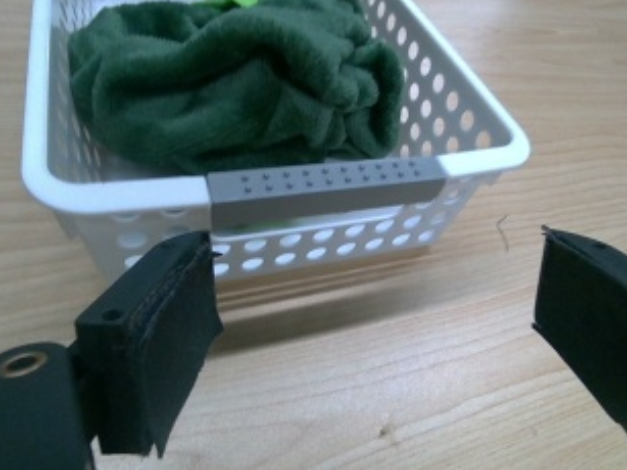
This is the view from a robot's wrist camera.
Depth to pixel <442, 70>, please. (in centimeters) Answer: 20.8
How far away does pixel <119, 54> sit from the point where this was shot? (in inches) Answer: 6.5
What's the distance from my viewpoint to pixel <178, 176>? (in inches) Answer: 8.0
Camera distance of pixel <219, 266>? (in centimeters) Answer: 18.1
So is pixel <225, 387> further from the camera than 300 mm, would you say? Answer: no
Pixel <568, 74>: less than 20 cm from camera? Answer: no
